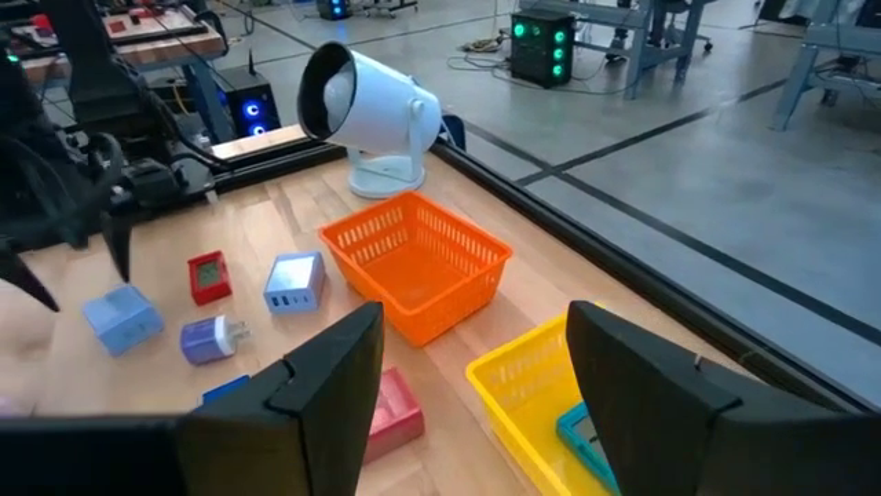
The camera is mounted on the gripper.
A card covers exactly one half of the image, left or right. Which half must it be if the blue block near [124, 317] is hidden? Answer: left
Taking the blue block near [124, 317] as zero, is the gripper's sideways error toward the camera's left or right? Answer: right
